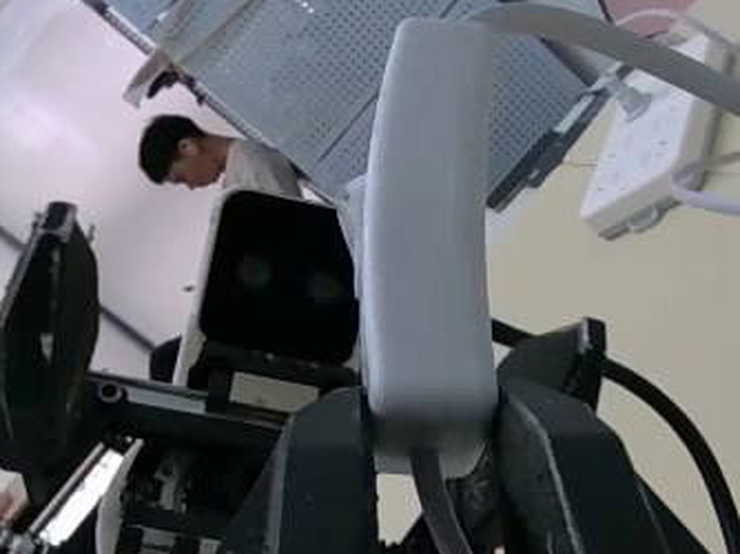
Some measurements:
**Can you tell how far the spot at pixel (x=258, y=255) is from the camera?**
219 millimetres

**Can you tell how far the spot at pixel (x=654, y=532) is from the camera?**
67 millimetres

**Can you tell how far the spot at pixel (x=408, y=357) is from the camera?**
92 millimetres

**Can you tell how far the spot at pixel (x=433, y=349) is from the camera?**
93 millimetres

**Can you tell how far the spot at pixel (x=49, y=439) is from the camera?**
163 millimetres

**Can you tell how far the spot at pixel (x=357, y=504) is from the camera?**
70 millimetres

